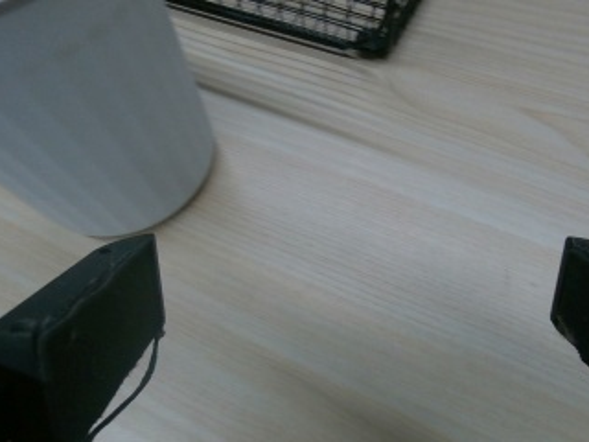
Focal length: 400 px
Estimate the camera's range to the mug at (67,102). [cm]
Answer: Approx. 11.6 cm
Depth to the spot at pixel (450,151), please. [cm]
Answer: Approx. 18.0 cm
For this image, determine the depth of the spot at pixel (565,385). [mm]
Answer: Approx. 130 mm
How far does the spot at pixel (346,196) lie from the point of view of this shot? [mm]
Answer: Approx. 175 mm
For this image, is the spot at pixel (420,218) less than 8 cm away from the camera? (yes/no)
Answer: No
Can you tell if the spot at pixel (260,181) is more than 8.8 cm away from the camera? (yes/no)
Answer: Yes
